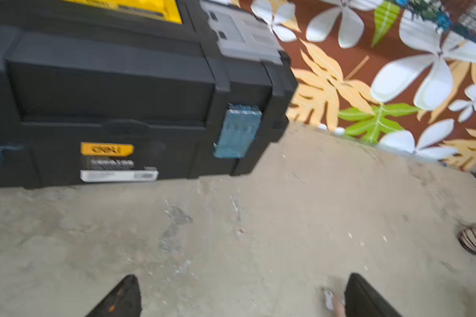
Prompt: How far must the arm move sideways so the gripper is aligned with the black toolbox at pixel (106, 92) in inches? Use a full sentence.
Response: The side offset from the fingertips to the black toolbox works out to 5.0 inches left.

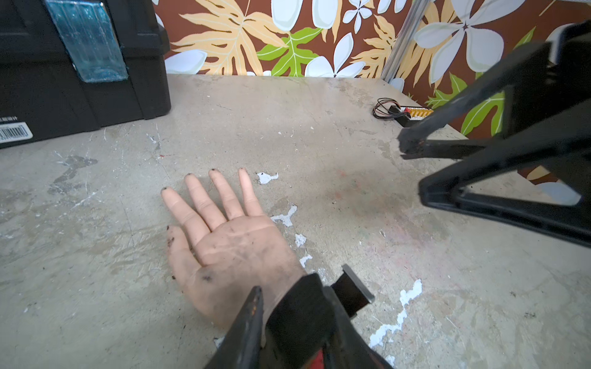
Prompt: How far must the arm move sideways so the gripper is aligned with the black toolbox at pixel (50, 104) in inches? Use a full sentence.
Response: The side offset from the fingertips to the black toolbox works out to 11.0 inches left.

